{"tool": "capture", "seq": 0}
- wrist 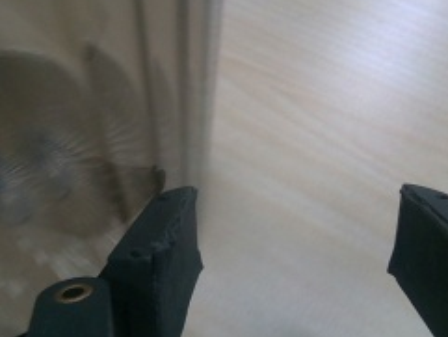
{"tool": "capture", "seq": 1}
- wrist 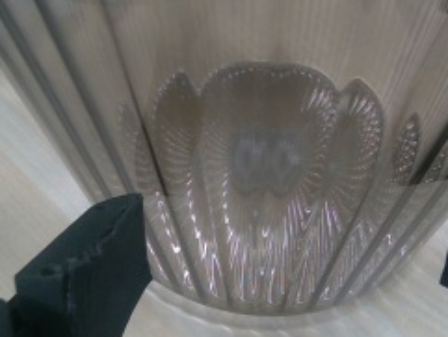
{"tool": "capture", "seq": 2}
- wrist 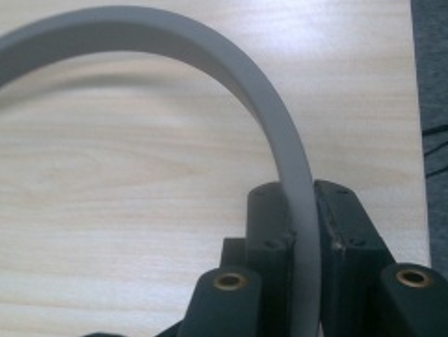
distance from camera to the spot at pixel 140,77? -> 18.6 cm
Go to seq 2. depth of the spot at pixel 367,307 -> 7.2 cm
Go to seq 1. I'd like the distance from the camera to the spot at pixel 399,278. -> 16.8 cm
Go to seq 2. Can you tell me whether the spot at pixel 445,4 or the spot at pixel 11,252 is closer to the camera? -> The spot at pixel 11,252
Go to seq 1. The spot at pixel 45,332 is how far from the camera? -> 6.3 cm
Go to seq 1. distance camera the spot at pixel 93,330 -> 6.5 cm
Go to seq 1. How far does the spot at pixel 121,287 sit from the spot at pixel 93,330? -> 1.3 cm
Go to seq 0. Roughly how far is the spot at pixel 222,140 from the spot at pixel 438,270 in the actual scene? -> 12.9 cm
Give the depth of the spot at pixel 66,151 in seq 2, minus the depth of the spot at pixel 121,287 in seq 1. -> 9.8 cm
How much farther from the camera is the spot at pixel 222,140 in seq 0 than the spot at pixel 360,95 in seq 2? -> 4.4 cm
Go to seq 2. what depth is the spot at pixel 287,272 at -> 7.4 cm
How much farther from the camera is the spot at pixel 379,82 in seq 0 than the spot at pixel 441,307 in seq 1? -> 6.3 cm
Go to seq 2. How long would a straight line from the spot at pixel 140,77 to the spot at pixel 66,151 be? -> 4.5 cm
